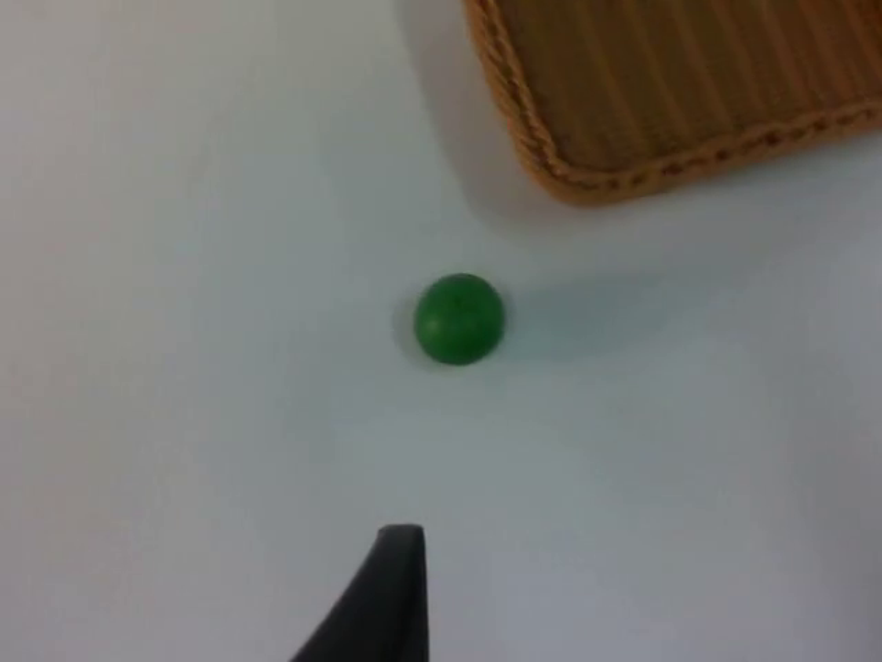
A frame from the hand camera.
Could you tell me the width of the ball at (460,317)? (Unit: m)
I'd put it at 0.042 m.
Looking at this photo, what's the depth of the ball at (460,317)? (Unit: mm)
It's 380 mm away.
